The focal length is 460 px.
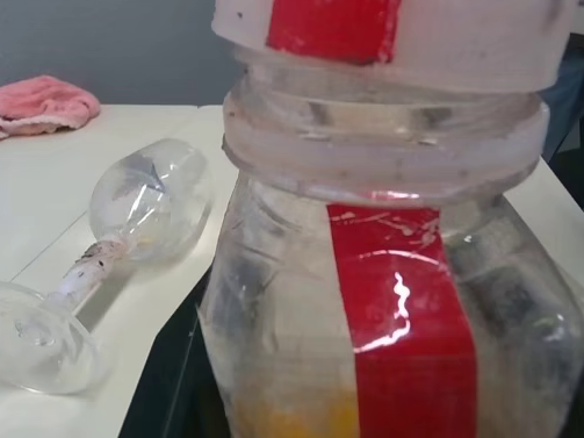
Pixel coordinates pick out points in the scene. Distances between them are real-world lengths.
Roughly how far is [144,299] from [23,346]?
0.251 ft

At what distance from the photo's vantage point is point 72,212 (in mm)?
407

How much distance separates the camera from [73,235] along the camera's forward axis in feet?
1.224

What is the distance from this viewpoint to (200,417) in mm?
63

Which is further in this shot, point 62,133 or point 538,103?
point 62,133

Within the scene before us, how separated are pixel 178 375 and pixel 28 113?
65.7cm

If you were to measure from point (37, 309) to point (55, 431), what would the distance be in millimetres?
59

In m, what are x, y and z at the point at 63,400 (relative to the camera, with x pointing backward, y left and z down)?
(-0.234, 0.112, 0.089)

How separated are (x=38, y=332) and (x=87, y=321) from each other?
5.7 cm

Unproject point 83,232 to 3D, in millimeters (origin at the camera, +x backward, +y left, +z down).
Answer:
(-376, 166, 11)

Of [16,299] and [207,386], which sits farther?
[16,299]

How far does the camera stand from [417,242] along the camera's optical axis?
6.0cm

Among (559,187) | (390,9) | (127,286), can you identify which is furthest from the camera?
(559,187)

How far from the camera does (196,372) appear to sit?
0.064 meters

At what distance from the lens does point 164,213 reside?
316 mm

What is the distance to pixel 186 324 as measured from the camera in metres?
0.069

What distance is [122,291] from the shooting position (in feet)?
1.004
